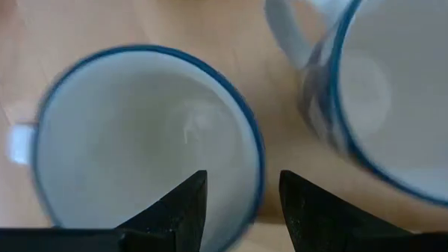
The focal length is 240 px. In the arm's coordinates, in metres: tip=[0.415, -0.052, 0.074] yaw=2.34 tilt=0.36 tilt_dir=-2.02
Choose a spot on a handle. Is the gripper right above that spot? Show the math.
Handle: at (21, 133)
Spot straight below the gripper: (246, 160)
Offset right in the picture: about -0.198 m
Offset up in the picture: about 0.022 m
Picture right, in the arm's axes = (cos(yaw), sin(yaw)) = (cos(2.34), sin(2.34)) = (-0.696, 0.718)
Picture up, in the arm's axes = (-sin(yaw), cos(yaw)) = (-0.718, -0.696)
Move = offset right * picture right + offset up * picture up = -0.198 * (-0.696, 0.718) + 0.022 * (-0.718, -0.696) = (0.122, -0.157) m
Goal = tip + move = (0.415, -0.052) + (0.122, -0.157) = (0.537, -0.209) m
Length of the move = sqrt(0.122^2 + (-0.157)^2) = 0.199 m
Lined up (within 0.02 m)? 0.199 >= 0.02, so no
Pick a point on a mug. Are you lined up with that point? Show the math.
Mug: at (378, 97)
Spot straight below the gripper: (246, 160)
Offset right in the picture: about 0.097 m
Offset up in the picture: about 0.048 m
Picture right, in the arm's axes = (cos(yaw), sin(yaw)) = (cos(2.34), sin(2.34)) = (-0.696, 0.718)
Picture up, in the arm's axes = (-sin(yaw), cos(yaw)) = (-0.718, -0.696)
Move = offset right * picture right + offset up * picture up = 0.097 * (-0.696, 0.718) + 0.048 * (-0.718, -0.696) = (-0.102, 0.036) m
Goal = tip + move = (0.415, -0.052) + (-0.102, 0.036) = (0.313, -0.016) m
Length of the move = sqrt((-0.102)^2 + 0.036^2) = 0.108 m
Lined up (within 0.02 m)? 0.108 >= 0.02, so no
